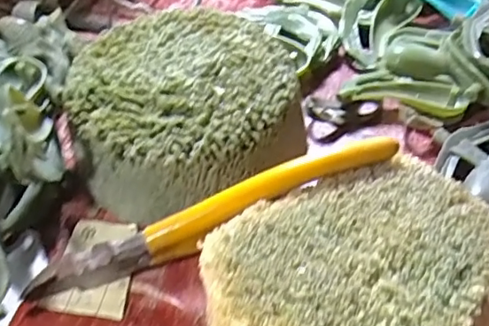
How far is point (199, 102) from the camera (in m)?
0.24
